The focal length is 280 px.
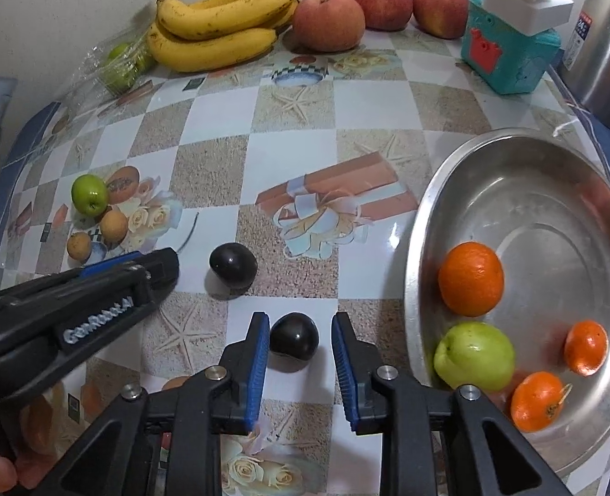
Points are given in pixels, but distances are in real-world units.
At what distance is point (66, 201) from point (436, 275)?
14.07 inches

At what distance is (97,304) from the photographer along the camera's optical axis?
71mm

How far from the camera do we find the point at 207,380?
0.239ft

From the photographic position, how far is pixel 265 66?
23.5cm

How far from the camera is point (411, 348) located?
11.3 centimetres

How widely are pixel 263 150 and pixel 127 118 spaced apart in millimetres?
194

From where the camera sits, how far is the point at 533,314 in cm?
13.4

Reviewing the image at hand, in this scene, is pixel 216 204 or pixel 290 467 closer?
pixel 290 467

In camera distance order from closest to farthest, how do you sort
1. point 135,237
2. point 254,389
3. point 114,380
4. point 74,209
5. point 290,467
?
point 254,389, point 290,467, point 114,380, point 135,237, point 74,209

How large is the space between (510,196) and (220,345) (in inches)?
8.65

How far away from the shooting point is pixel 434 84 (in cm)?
20.0

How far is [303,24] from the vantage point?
0.200 m

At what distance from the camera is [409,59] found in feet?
0.707

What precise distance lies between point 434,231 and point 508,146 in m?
0.092

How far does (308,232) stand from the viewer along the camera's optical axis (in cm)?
17.2

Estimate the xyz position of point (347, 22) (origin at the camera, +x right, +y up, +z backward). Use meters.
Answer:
(0.040, 0.205, -0.191)

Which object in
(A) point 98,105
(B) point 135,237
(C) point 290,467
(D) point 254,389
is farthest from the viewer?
(A) point 98,105

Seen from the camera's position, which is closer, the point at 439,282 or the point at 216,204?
the point at 439,282

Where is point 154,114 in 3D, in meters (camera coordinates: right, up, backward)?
(-0.157, 0.141, -0.237)

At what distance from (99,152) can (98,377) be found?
236 mm

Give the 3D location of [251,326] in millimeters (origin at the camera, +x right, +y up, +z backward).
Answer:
(-21, -32, -109)

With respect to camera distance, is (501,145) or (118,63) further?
(118,63)

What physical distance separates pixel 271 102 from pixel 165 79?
0.568ft
